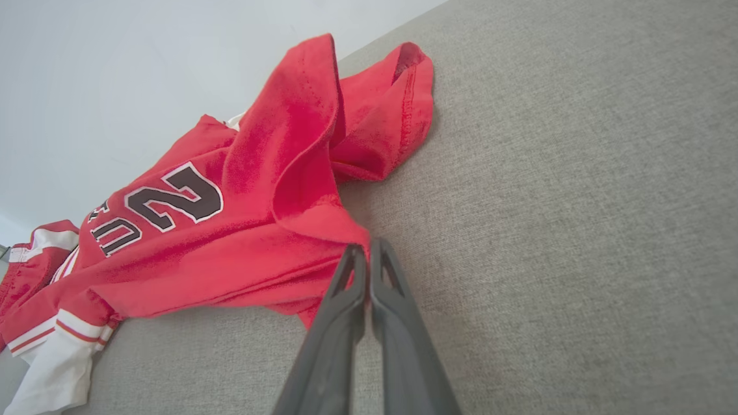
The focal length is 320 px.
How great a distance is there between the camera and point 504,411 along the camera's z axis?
0.099m

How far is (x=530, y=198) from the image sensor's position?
13.9 centimetres

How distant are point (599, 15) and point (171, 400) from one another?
348mm

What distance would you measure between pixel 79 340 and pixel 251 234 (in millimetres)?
196

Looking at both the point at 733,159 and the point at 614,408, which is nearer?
the point at 614,408

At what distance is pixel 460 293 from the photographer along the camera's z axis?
13.0 cm

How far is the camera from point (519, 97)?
7.09 inches

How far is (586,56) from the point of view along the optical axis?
0.578 ft

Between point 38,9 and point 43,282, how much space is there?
47.3 centimetres

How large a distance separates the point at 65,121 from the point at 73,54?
6.82 inches

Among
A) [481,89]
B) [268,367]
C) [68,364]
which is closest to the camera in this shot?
[268,367]

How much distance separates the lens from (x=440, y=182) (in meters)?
0.170

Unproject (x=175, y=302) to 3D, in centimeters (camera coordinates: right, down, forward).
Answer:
(-12.3, 6.1, 20.0)

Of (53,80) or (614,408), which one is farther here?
(53,80)

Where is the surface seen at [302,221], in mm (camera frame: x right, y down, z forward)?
(-34, 7, 164)

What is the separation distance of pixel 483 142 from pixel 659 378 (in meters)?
0.125

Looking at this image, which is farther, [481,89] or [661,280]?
[481,89]

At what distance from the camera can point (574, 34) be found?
0.194 m

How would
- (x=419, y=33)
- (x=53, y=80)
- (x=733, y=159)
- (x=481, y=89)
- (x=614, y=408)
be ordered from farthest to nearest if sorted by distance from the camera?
1. (x=53, y=80)
2. (x=419, y=33)
3. (x=481, y=89)
4. (x=733, y=159)
5. (x=614, y=408)

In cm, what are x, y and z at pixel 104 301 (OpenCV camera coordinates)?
(-21.2, 7.5, 25.0)

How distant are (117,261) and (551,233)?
0.288 metres

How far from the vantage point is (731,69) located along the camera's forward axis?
0.129m

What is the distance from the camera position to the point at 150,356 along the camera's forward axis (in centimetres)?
21.3
